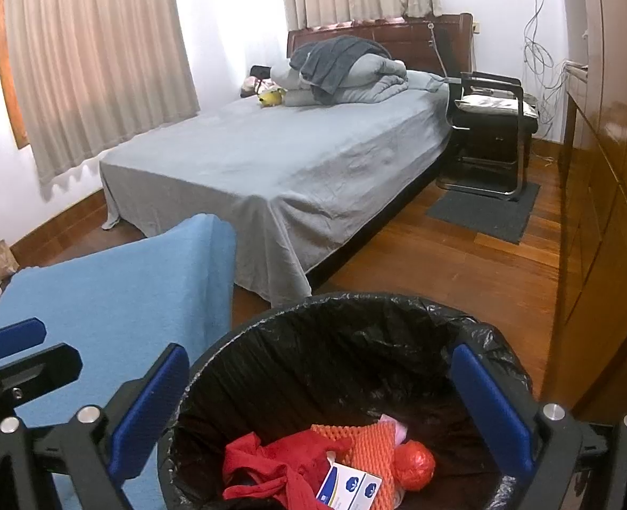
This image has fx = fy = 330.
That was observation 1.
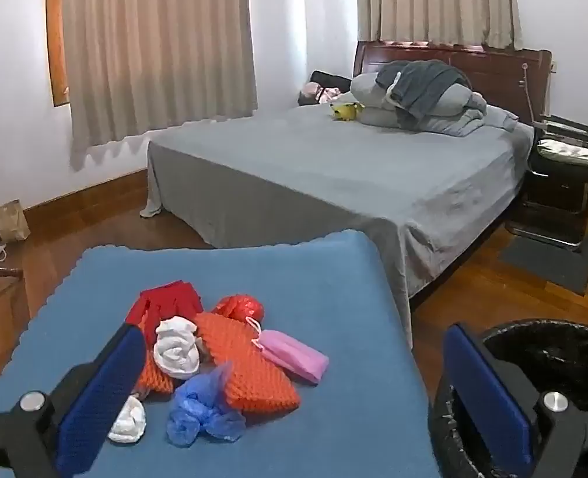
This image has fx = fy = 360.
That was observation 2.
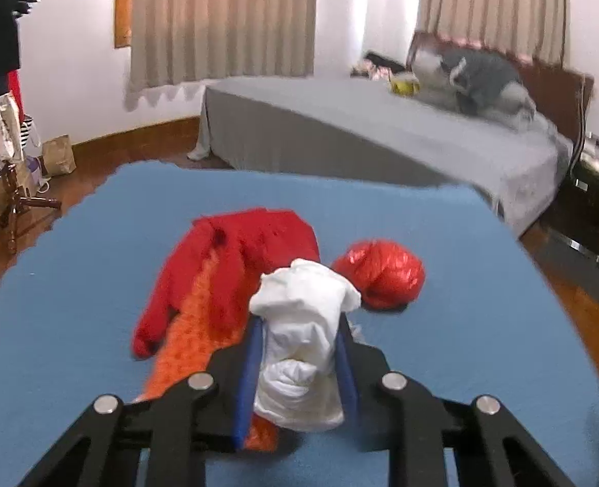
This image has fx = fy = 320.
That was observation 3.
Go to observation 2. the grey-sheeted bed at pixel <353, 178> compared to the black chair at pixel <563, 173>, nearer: the grey-sheeted bed
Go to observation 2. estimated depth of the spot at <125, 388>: 97 mm
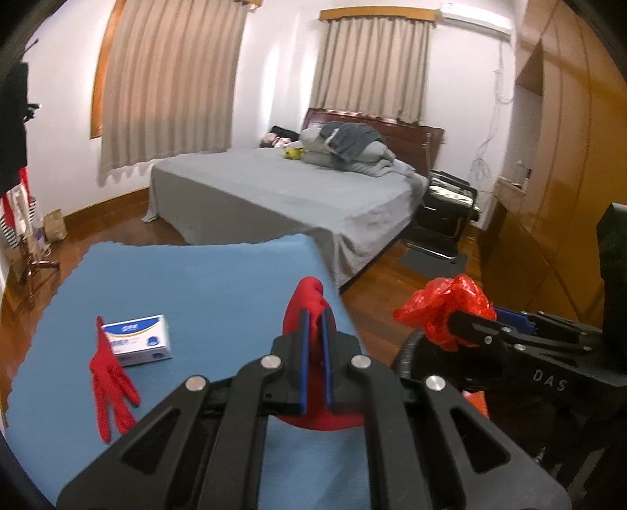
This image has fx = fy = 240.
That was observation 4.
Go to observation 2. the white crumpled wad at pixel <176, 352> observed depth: 377 mm
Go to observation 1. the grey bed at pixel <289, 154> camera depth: 1037 mm
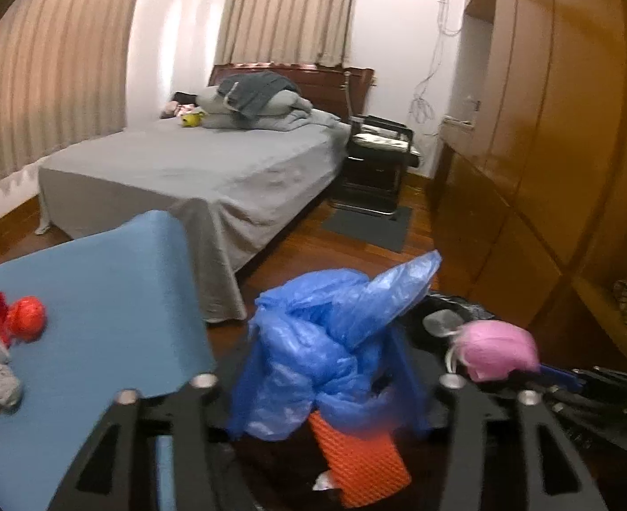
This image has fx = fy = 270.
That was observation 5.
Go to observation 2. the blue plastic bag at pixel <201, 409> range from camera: 337 mm
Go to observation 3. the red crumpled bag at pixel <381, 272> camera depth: 227 mm
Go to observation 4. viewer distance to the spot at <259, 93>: 2608 mm
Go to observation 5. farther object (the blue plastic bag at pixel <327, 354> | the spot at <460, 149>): the spot at <460, 149>
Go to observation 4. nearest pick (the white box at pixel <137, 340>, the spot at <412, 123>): the white box at pixel <137, 340>
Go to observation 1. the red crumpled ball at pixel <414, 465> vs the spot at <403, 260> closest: the red crumpled ball at pixel <414, 465>
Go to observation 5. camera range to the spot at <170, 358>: 231 mm
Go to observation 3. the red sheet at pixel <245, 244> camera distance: 210 mm
